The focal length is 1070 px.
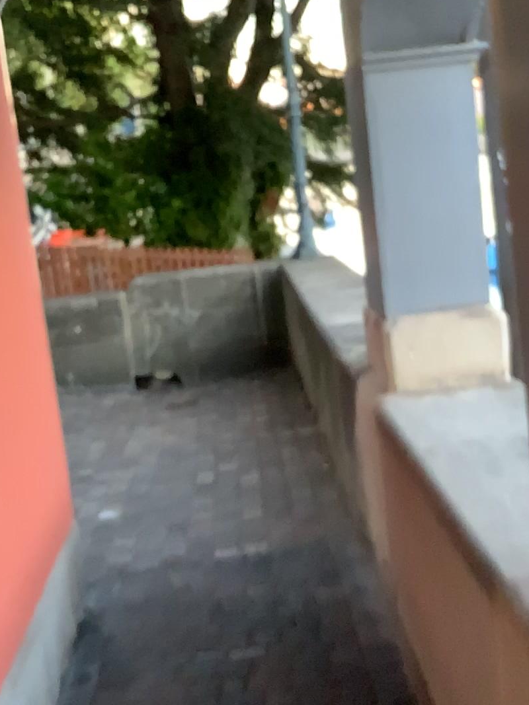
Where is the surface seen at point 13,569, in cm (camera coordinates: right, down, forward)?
(-66, 58, 280)

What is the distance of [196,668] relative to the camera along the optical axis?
10.1 ft

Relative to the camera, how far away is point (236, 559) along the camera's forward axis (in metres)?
3.94

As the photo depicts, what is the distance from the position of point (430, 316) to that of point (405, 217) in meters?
0.30

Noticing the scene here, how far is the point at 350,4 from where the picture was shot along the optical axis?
2850 millimetres

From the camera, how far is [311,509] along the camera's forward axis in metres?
4.45

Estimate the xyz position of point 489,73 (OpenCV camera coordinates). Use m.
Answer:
(0.30, -0.37, 1.45)

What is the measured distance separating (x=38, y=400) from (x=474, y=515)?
167cm

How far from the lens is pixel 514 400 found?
3.02 metres

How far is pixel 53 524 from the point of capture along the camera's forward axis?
341 cm

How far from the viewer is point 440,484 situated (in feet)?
7.44

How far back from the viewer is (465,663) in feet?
6.64

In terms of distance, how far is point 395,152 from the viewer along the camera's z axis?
302 centimetres

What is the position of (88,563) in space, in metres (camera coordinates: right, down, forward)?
(-0.67, 0.80, 4.01)
